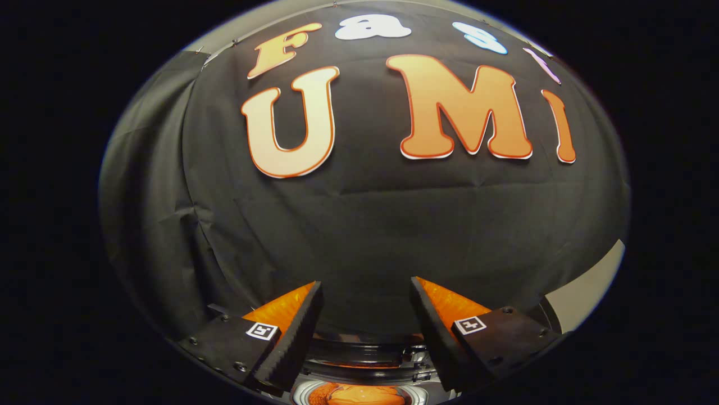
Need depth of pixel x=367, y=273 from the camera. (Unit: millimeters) 446 mm
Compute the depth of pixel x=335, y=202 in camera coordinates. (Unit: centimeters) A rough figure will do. 39 cm
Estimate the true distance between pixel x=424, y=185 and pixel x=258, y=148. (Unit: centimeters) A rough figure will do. 40 cm
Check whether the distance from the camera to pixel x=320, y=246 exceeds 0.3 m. Yes
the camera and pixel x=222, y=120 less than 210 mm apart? No
